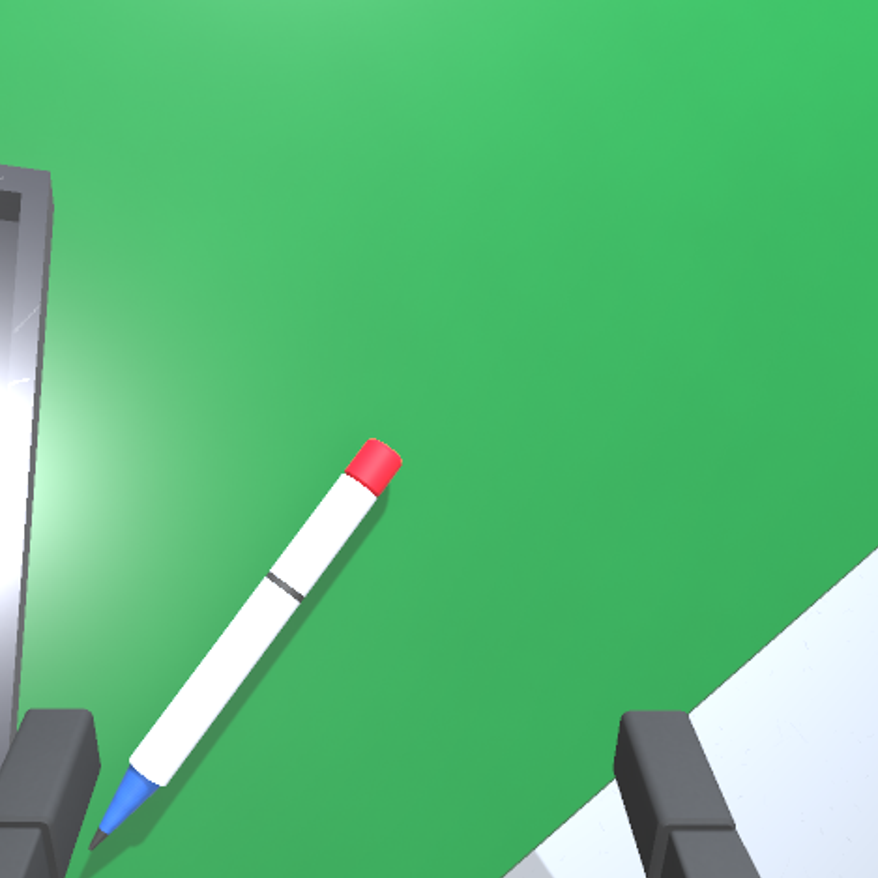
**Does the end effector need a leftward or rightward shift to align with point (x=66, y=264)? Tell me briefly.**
Measured against the claw, point (x=66, y=264) lies left.

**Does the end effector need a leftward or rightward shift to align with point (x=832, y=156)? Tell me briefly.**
Measured against the claw, point (x=832, y=156) lies right.

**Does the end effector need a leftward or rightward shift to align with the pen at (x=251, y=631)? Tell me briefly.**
Measured against the claw, the pen at (x=251, y=631) lies left.

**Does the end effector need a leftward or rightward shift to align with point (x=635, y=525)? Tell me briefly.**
Measured against the claw, point (x=635, y=525) lies right.

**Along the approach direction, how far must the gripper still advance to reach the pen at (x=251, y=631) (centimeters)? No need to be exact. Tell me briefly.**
The along-axis distance from the fingertips to the pen at (x=251, y=631) works out to 8 centimeters.

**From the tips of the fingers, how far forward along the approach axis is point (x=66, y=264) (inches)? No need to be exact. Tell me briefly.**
Along where the gripper points, the separation between its tips and point (x=66, y=264) is 5 inches.

